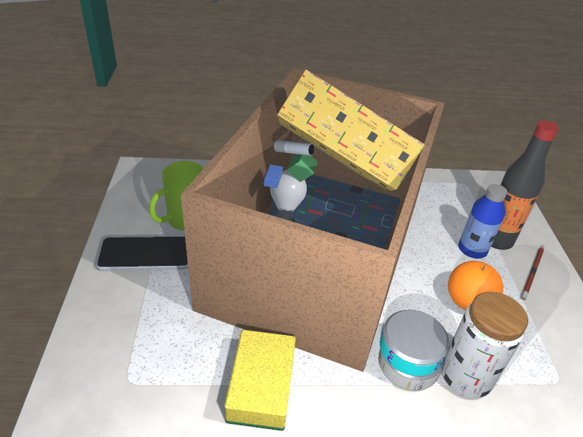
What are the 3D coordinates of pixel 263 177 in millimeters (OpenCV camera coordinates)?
(-47, -69, 861)

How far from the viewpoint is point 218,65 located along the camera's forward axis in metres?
2.696

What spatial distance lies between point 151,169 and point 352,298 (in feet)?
1.830

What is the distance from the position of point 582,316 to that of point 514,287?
4.11 inches

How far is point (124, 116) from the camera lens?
2269mm

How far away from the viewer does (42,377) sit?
2.171 feet

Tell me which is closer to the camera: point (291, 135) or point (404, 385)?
point (404, 385)

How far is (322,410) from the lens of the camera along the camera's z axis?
0.652m

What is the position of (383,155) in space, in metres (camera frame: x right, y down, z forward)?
(0.128, -0.088, 0.716)

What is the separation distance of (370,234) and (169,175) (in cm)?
35.0

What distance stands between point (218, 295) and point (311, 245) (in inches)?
7.50

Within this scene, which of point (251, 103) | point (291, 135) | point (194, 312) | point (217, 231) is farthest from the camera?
point (251, 103)

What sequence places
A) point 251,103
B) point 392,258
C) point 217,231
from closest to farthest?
point 392,258 → point 217,231 → point 251,103

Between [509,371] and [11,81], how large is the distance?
99.41 inches

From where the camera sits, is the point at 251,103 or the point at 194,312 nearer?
the point at 194,312

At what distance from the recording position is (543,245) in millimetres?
902

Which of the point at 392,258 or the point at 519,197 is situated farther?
the point at 519,197

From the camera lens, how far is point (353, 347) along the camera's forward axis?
67.2cm

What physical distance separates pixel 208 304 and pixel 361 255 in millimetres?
267

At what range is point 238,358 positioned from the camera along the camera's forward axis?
654mm

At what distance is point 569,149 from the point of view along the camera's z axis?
7.531 feet

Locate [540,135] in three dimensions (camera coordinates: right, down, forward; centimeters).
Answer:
(37.0, -12.4, 76.5)

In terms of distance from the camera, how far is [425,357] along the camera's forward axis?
25.11 inches
